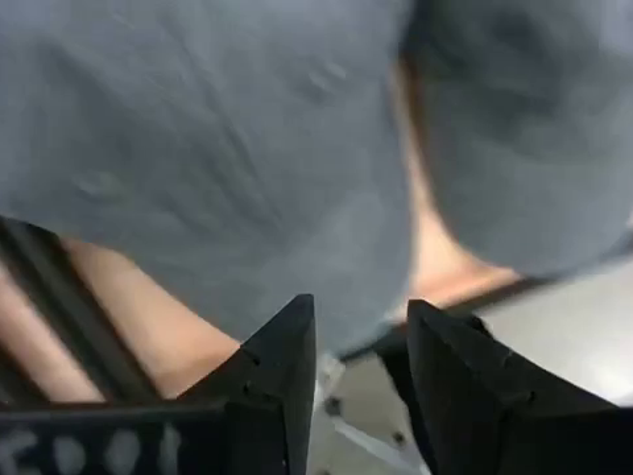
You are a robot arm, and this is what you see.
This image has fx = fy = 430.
Query: How far is the spot at pixel [207, 203] from where the picture was taken in millimeters?
Result: Approx. 130 mm
Query: Find the depth of the spot at pixel [500, 214]. In millimeters, please.
Result: Approx. 232 mm
Query: Is it the spot at pixel [499, 362] or the spot at pixel [215, 93] that's farther from the camera?
Result: The spot at pixel [215, 93]
